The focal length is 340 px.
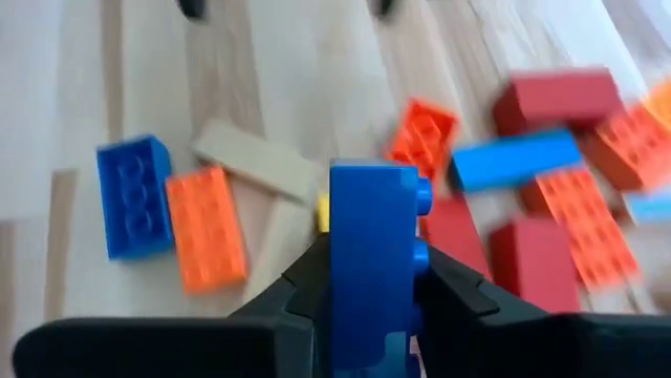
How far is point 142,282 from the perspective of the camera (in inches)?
7.42

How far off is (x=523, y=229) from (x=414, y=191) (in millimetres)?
123

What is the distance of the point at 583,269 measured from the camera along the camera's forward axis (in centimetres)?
17.4

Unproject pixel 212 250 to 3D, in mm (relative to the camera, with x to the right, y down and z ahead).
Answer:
(-66, 30, 175)

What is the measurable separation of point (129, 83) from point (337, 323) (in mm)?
228

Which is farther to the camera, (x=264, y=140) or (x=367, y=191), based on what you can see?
(x=264, y=140)

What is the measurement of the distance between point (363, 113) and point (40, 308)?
0.22 meters

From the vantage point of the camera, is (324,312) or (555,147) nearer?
(324,312)

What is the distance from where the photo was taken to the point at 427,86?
229 mm

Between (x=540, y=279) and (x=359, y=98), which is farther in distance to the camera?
(x=359, y=98)

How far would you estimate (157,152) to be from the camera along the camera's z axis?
192 mm

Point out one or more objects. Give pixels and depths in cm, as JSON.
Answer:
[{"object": "small blue block", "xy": [374, 247], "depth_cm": 7.8}]

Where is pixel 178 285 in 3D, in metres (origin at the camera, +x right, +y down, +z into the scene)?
(-0.090, 0.052, 0.188)

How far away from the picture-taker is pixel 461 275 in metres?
0.08

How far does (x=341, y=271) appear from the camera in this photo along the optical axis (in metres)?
0.08

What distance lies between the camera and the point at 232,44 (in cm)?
23.7

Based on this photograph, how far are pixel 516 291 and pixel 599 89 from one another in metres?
0.13

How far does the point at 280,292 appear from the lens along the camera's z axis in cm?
6.7
